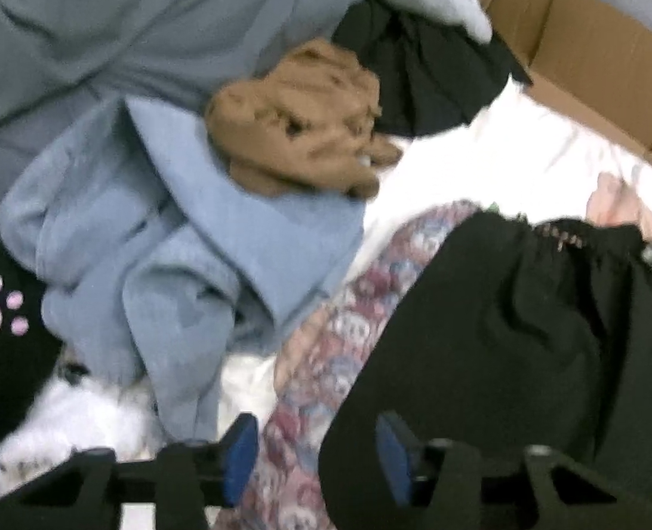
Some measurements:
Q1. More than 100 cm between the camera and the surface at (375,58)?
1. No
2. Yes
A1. 1.

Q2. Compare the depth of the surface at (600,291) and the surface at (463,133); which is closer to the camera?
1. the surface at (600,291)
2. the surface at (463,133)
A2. 1.

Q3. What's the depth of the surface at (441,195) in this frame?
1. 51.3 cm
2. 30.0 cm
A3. 1.

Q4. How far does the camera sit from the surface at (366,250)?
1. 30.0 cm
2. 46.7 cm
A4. 2.

